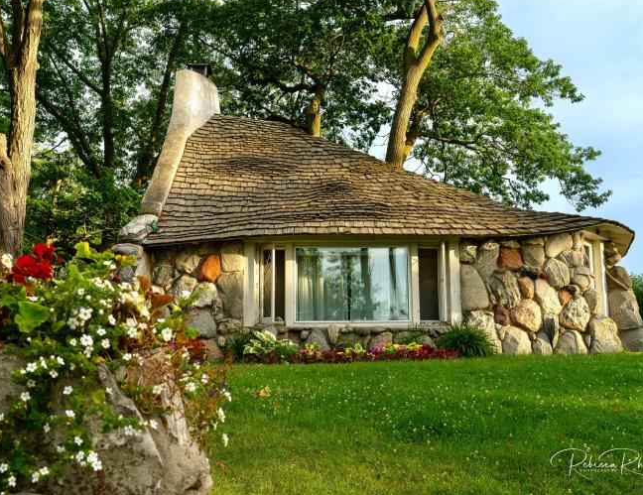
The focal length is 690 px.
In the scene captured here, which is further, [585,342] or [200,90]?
[200,90]

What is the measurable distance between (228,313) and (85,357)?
8.88 m

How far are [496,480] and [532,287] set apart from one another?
759 cm

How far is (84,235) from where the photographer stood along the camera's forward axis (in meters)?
19.3

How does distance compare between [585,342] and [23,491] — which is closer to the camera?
[23,491]

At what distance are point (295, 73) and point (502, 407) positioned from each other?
17.2m

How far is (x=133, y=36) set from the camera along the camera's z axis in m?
25.6

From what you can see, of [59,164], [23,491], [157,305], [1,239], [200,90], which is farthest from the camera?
[59,164]

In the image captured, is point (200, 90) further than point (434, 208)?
Yes

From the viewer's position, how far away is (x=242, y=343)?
12.2 m

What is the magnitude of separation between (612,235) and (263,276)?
304 inches

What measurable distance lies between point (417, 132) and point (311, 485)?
1826cm

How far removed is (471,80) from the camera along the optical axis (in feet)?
70.9

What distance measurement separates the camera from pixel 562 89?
21375mm

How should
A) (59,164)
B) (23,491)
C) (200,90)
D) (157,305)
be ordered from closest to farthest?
(23,491) → (157,305) → (200,90) → (59,164)

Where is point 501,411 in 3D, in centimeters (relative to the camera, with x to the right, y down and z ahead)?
(196, 178, 745)

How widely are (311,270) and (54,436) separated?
30.5 ft

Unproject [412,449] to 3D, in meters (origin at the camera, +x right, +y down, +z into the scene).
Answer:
(0.85, 1.89, 6.40)

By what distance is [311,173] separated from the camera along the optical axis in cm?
1491

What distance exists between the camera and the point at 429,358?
11.7 meters

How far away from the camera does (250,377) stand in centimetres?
963

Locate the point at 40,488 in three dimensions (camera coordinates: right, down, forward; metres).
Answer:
(-1.56, 1.34, 3.82)

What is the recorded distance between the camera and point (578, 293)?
13.1 metres
